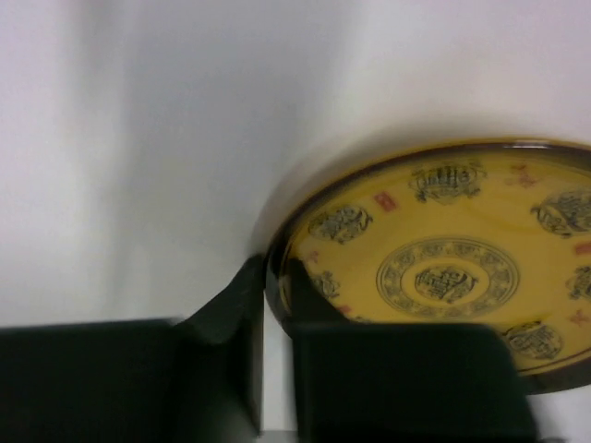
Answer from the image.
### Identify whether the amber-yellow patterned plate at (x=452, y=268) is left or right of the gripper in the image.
right

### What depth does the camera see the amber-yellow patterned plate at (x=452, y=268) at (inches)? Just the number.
5.6

